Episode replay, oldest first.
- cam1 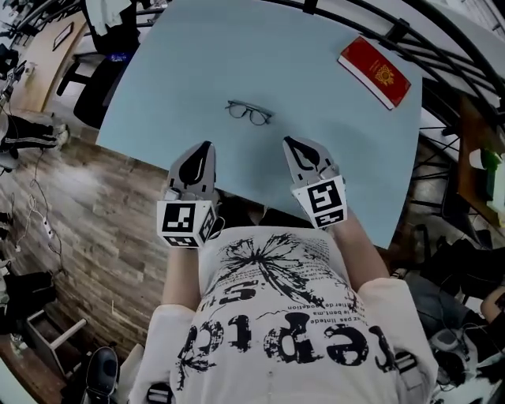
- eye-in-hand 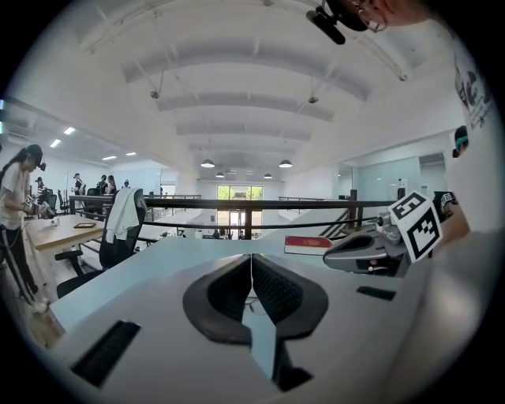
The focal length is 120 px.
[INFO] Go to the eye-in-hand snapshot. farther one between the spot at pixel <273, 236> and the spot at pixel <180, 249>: spot at pixel <273, 236>
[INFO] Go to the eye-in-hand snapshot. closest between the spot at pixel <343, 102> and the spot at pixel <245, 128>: spot at pixel <343, 102>
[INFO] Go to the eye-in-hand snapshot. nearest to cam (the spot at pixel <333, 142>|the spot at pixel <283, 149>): spot at pixel <333, 142>
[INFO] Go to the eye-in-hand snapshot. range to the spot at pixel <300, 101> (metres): 2.89
